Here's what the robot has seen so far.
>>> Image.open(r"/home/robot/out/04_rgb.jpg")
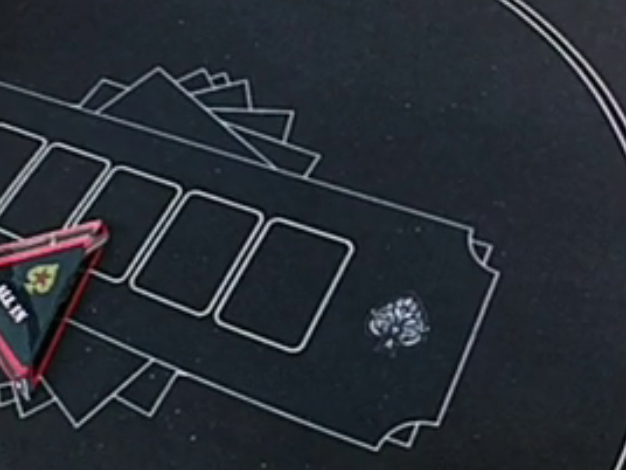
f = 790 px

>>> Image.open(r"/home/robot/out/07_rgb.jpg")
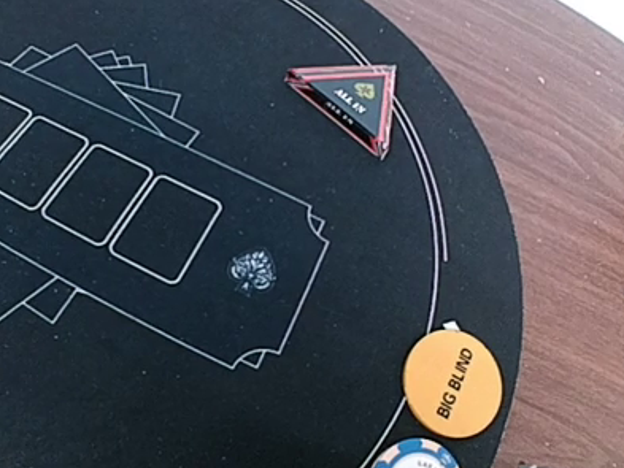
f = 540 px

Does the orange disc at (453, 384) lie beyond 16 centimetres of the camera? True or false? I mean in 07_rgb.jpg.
True.
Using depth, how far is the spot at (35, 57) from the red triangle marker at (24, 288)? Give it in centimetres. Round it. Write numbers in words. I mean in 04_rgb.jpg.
Thirteen centimetres.
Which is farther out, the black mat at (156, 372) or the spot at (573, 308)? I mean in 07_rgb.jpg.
The spot at (573, 308).
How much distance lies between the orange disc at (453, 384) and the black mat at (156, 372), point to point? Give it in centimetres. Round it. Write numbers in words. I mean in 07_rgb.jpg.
Twelve centimetres.
